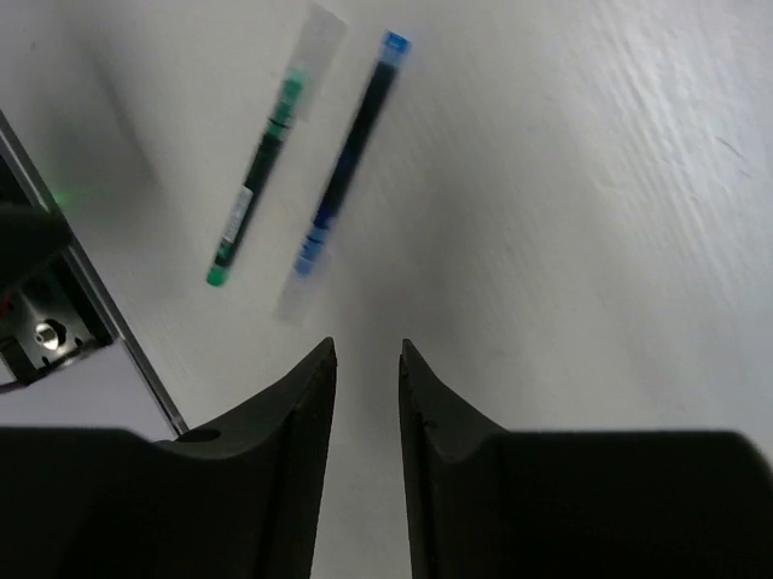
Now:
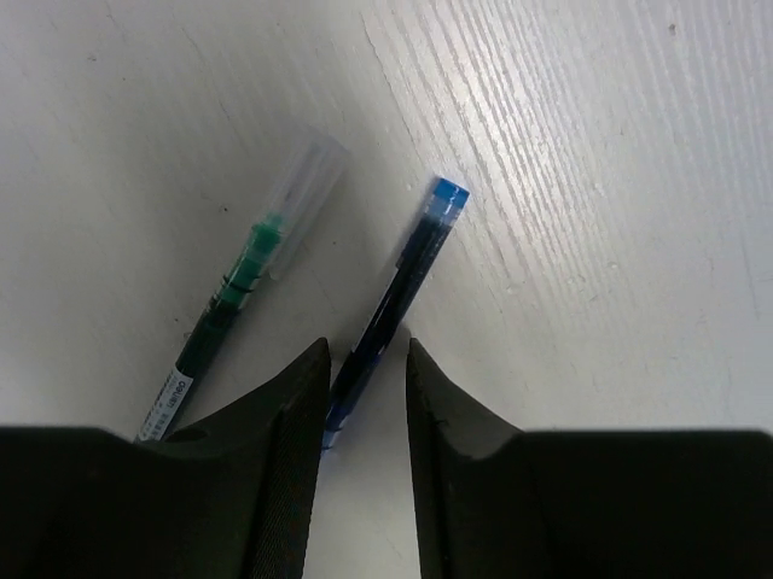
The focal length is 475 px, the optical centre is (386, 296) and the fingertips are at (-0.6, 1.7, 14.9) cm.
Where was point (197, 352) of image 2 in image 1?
[255, 174]
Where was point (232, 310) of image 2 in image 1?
[275, 141]
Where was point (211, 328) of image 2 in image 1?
[264, 154]
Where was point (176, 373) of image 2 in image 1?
[243, 187]
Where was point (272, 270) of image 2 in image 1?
[299, 112]
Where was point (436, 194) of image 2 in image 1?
[387, 45]
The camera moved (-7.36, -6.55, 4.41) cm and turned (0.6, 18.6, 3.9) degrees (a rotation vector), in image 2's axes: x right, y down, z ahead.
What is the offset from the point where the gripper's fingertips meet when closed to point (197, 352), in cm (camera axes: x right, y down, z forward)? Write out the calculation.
Match in image 1: (255, 174)
Lens distortion: small
With the camera's turn undone = (255, 174) rotated by (-0.6, -18.6, -3.9) degrees = (56, 176)
Shift in y = 176 - 352 = -176 px
Pixels from centre = 176 - 296 = -120 px
Depth = (focal length * move down - pixels from centre * move ahead) / shift = (475 * (-6.55) - (-120) * 4.41) / (-176) = (-3111.25 - (-529.2)) / (-176) = -2582.05 / (-176) = 14.7 cm
Right of the camera = (x - centre x) * depth / focal length = (197 - 386) * 14.7 / 475 = -5.8 cm
Down from the camera = (y - centre y) * depth / focal length = (352 - 296) * 14.7 / 475 = 1.7 cm
Offset = (right, down, depth) - fingertips = (-5.8, 1.7, 14.7) - (-0.6, 1.7, 14.9) = (-5.2, 0.0, -0.2) cm
Is that point where the fingertips would close? no
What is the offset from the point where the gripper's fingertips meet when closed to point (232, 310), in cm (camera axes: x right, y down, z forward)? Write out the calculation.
Match in image 1: (275, 141)
Lens distortion: small
With the camera's turn undone = (275, 141) rotated by (-0.6, -18.6, -3.9) degrees = (80, 139)
Shift in y = 139 - 310 = -171 px
Pixels from centre = 139 - 296 = -157 px
Depth = (focal length * move down - pixels from centre * move ahead) / shift = (475 * (-6.55) - (-157) * 4.41) / (-171) = (-3111.25 - (-692.37)) / (-171) = -2418.88 / (-171) = 14.1 cm
Right of the camera = (x - centre x) * depth / focal length = (232 - 386) * 14.1 / 475 = -4.6 cm
Down from the camera = (y - centre y) * depth / focal length = (310 - 296) * 14.1 / 475 = 0.4 cm
Offset = (right, down, depth) - fingertips = (-4.6, 0.4, 14.1) - (-0.6, 1.7, 14.9) = (-4.0, -1.3, -0.8) cm
Is that point where the fingertips would close? maybe
